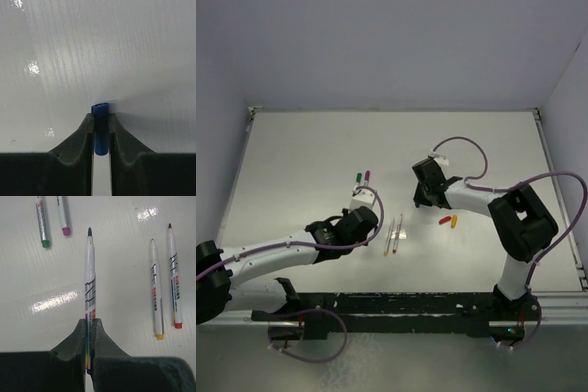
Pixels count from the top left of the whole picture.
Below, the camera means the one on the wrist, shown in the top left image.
- how far between the spot at pixel (64, 51) and the blue cap @ (100, 108)
I need it in cm.
= 4.9
- Would the blue cap @ (100, 108) be more than 20 centimetres from the camera in this shot? Reply YES or NO.
= NO
- distance from camera to the spot at pixel (153, 138)? I need it in cm.
= 14.6
- In this picture, how far from the camera is the spot at pixel (120, 78)? I need it in cm.
= 14.0
- distance from camera to the spot at pixel (64, 51)? I need it in cm.
= 14.5
- what's the real distance the spot at pixel (157, 52) to the spot at pixel (10, 134)
I need it in cm.
= 14.5
- Check whether the distance from the camera to the spot at pixel (32, 59) exceeds 30 centimetres. Reply YES or NO.
= NO
- What's the distance to the spot at pixel (157, 52) from the camera position? I need it in cm.
= 12.8
